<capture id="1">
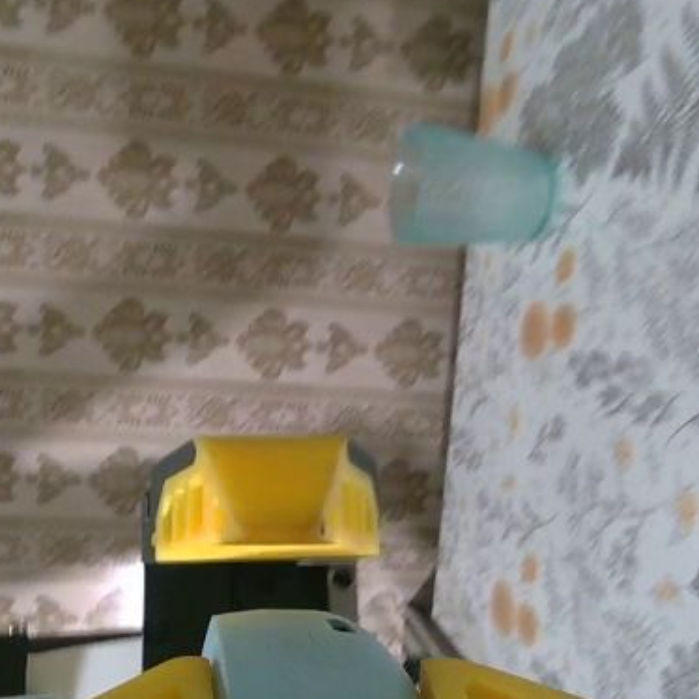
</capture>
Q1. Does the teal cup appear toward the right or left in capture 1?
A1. right

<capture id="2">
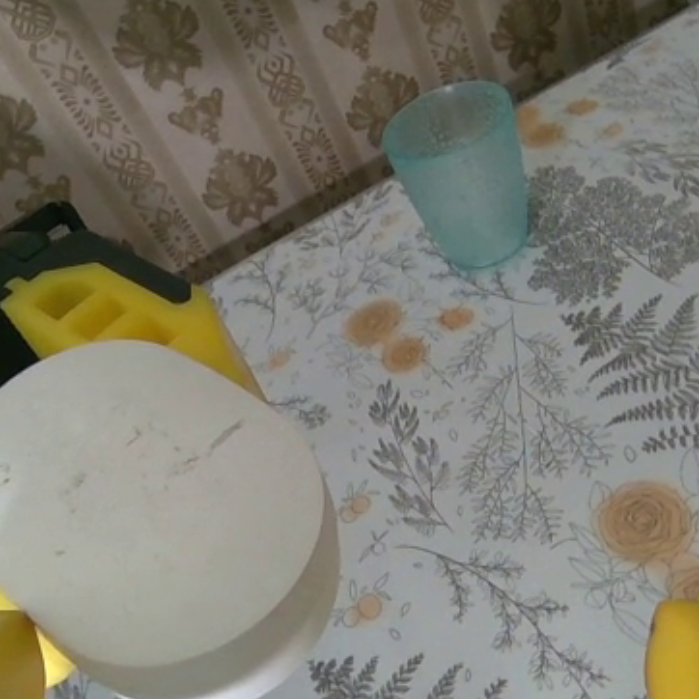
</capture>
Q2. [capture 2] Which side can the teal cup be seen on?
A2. right

